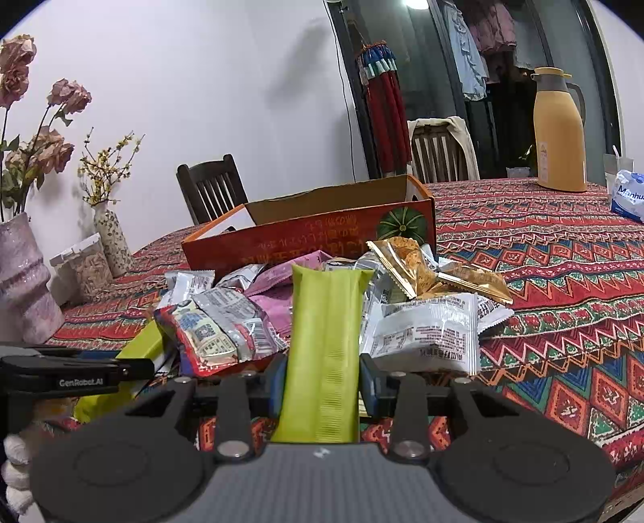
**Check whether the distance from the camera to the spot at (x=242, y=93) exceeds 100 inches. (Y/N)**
N

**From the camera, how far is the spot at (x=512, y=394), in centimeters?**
Approximately 14.7 centimeters

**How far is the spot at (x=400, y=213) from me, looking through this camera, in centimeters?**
Approximately 31.4 centimeters

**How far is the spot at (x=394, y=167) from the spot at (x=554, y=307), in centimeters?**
Approximately 155.8 centimeters

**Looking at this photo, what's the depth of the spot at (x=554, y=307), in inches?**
Approximately 7.9 inches

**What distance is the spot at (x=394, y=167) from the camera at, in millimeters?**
Approximately 1568 millimeters

